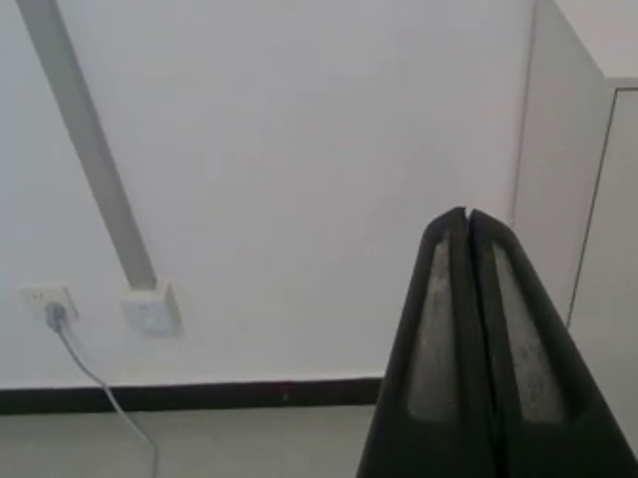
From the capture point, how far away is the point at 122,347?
3.410ft

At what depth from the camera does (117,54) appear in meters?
0.745

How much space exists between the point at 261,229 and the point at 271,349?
240 mm

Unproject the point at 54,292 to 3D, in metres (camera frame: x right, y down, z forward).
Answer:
(-0.379, 0.079, 0.975)

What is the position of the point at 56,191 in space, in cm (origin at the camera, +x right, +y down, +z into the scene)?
(-33.4, -6.0, 86.9)

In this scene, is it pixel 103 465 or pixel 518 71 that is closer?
pixel 518 71

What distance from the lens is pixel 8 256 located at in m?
0.944

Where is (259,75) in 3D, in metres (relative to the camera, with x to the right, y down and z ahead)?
(-0.065, -0.187, 0.744)

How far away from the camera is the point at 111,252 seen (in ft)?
3.014

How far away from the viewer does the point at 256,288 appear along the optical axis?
0.947 m

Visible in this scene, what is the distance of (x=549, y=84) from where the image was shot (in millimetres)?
604

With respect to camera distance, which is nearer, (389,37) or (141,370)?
(389,37)

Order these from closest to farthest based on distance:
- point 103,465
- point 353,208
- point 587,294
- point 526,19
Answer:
point 587,294 < point 526,19 < point 353,208 < point 103,465

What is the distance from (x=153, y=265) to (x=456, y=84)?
1.612 ft

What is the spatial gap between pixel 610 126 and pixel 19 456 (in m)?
1.061

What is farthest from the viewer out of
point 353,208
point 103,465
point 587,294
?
point 103,465

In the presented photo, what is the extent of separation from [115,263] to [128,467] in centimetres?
36.1

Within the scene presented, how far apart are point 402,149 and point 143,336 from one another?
513 millimetres

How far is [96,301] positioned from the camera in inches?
38.74

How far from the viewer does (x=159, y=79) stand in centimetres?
75.9

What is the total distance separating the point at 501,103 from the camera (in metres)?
0.736

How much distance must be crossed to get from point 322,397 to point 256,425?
122 mm

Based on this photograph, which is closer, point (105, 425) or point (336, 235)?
point (336, 235)
